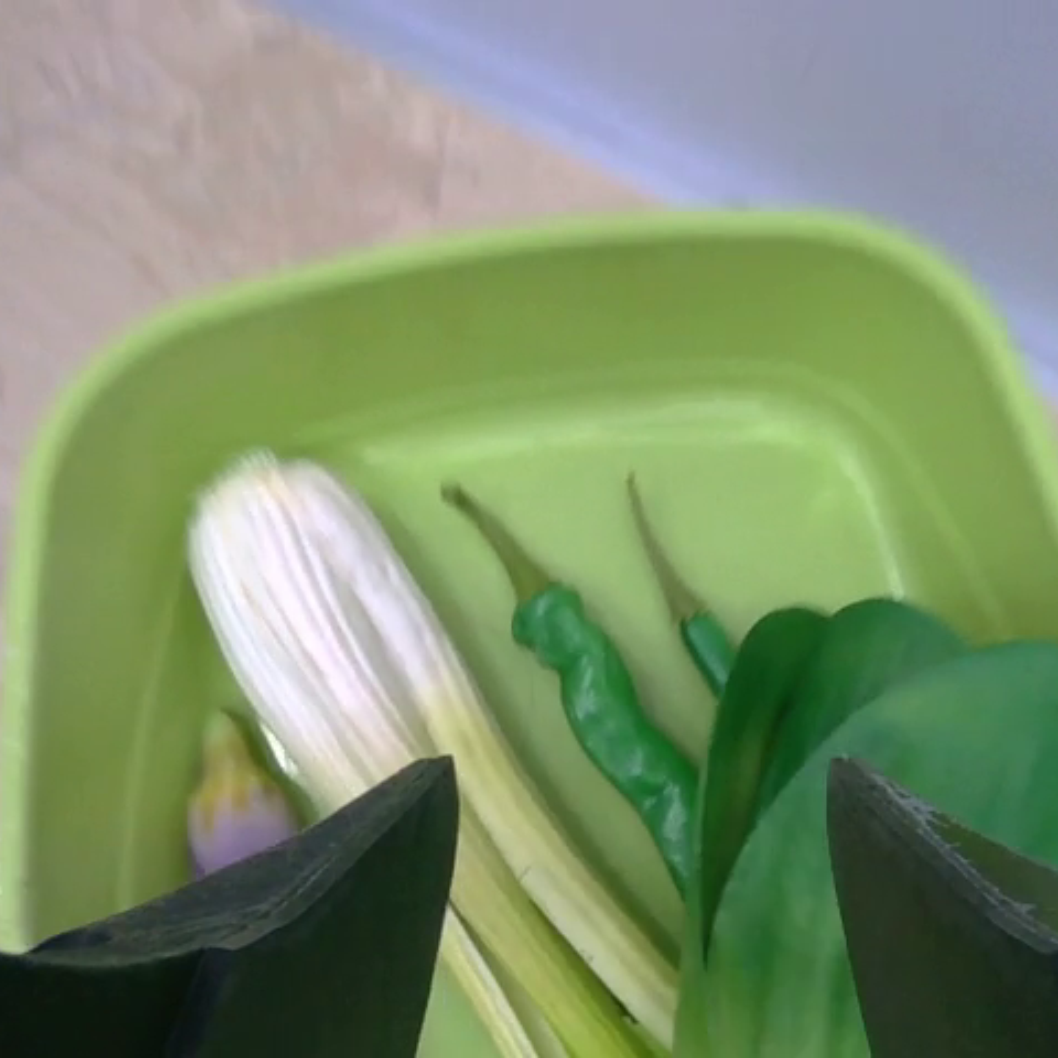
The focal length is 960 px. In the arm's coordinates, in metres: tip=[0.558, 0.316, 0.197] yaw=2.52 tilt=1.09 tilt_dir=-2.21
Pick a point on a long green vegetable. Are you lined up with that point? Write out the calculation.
Long green vegetable: at (633, 754)
Going straight down, the gripper lands at: (623, 839)
Gap right in the image ~ 0.003 m
Gap up in the image ~ 0.023 m
Image right, in the arm's axes = (cos(yaw), sin(yaw)) = (cos(2.52), sin(2.52)) = (-0.813, 0.582)
Image up, in the arm's axes = (-sin(yaw), cos(yaw)) = (-0.582, -0.813)
Move = gap right * image right + gap up * image up = 0.003 * (-0.813, 0.582) + 0.023 * (-0.582, -0.813) = (-0.016, -0.017) m
Target = tip + move = (0.558, 0.316) + (-0.016, -0.017) = (0.542, 0.299) m
Length of the move = sqrt((-0.016)**2 + (-0.017)**2) = 0.023 m
Lined up (within 0.02 m)? 0.023 >= 0.02, so no
